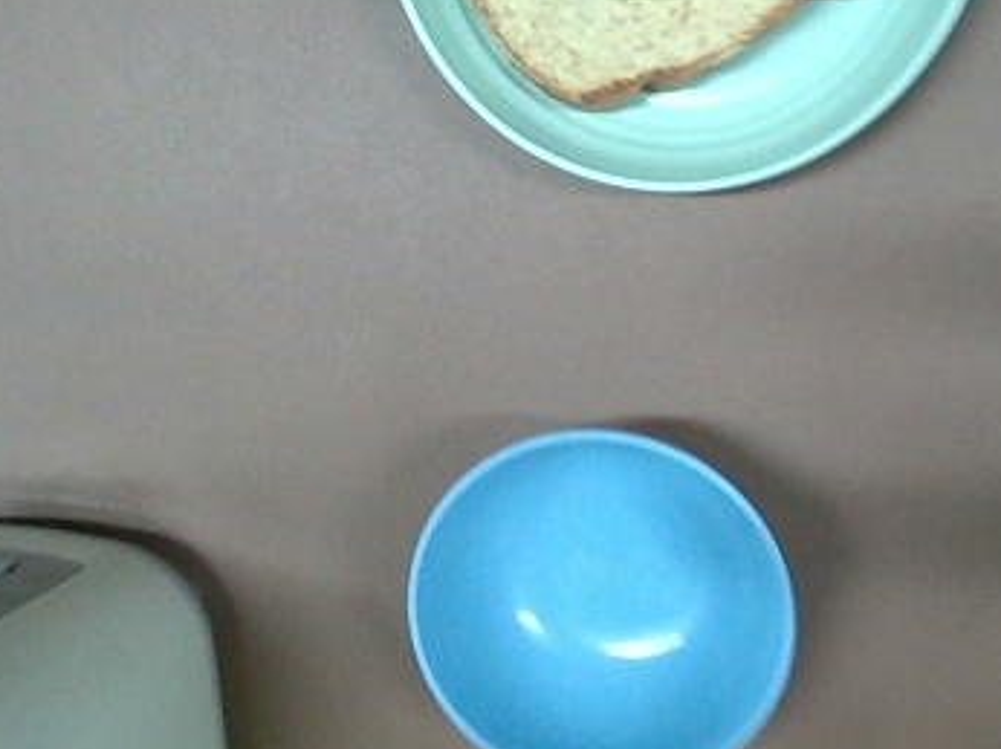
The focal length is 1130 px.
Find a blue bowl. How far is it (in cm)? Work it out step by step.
Location: (600, 585)
Endpoints: (409, 613), (794, 613)
Size in the image = 794 − 409 = 385 px
Real size ≈ 13.6 cm
Depth = focal length × real size / size in the image = 1130 × 13.6 / 385 = 39.9 cm
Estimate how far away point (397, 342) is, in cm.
43.0
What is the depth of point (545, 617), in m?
0.43
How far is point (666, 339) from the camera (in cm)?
41.8
